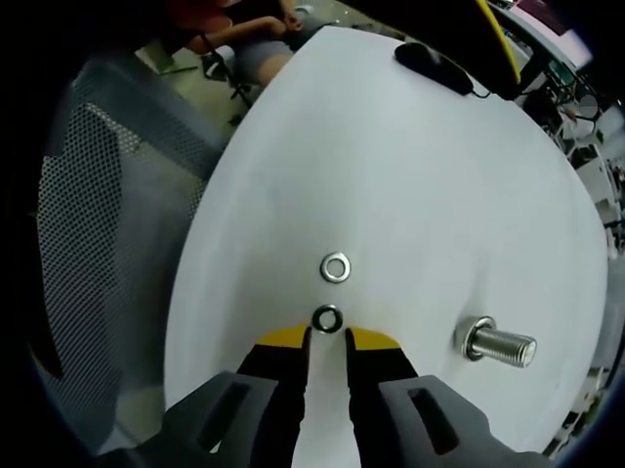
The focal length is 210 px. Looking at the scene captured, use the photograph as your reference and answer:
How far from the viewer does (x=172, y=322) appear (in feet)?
0.401

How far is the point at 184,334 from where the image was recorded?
12.1 centimetres

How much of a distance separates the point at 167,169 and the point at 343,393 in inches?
8.53

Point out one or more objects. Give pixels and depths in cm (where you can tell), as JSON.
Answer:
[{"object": "thick bolt", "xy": [493, 343]}, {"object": "table", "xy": [420, 175], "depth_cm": 14.4}]

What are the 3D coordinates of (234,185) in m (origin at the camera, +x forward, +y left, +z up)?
(0.143, 0.064, 0.040)

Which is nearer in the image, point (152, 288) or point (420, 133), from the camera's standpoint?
point (152, 288)

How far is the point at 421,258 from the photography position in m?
0.132

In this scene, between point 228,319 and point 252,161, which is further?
point 252,161

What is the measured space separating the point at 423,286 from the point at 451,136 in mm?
146

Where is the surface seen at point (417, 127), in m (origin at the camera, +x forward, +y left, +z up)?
(0.154, -0.089, 0.102)

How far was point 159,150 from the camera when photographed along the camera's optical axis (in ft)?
0.375

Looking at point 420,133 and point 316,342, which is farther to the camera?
point 420,133

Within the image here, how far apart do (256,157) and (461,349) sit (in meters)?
0.212

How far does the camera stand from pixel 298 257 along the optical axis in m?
0.132

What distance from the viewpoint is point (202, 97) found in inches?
32.89

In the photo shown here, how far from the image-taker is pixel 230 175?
144 millimetres

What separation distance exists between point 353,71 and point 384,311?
23.5cm

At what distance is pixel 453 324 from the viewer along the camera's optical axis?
12.3cm
